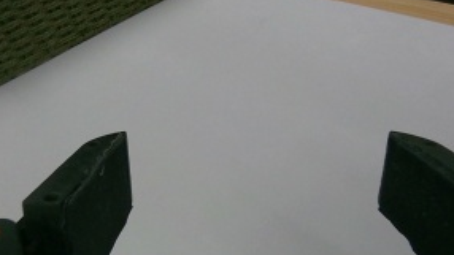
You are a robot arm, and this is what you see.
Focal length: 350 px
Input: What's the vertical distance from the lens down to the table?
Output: The camera is at 210 mm.
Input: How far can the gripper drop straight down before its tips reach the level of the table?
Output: The drop is 127 mm.
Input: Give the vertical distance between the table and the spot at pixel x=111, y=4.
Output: Its height is 31 mm.
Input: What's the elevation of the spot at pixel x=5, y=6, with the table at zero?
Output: Its height is 78 mm.
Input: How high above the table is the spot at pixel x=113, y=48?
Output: Its height is 0 mm.
